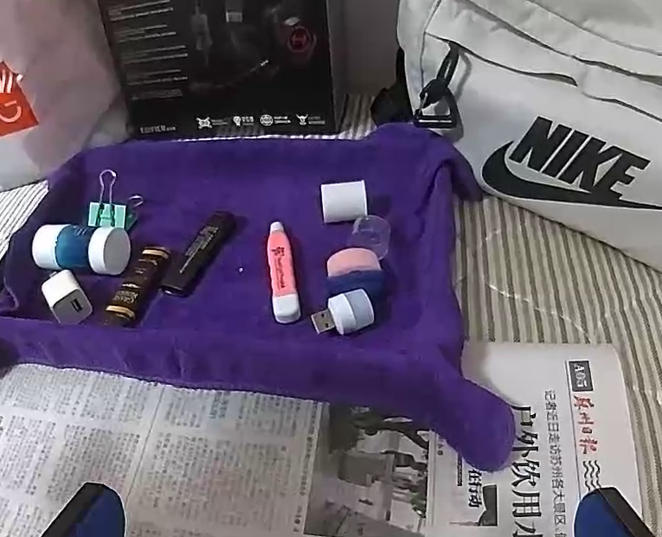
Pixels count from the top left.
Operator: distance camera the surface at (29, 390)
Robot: 31.3 centimetres
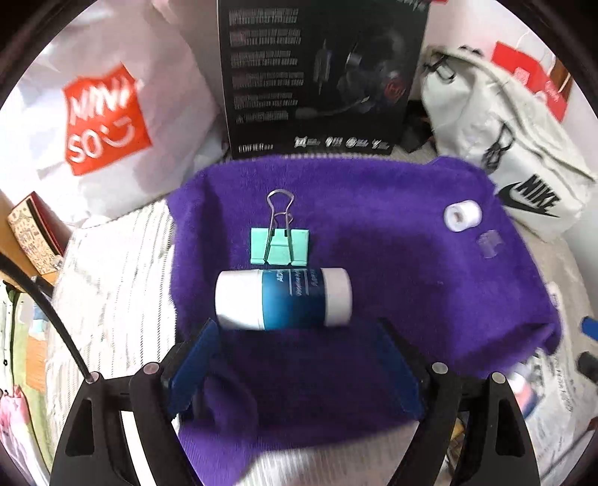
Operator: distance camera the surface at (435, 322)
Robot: 14.7 centimetres
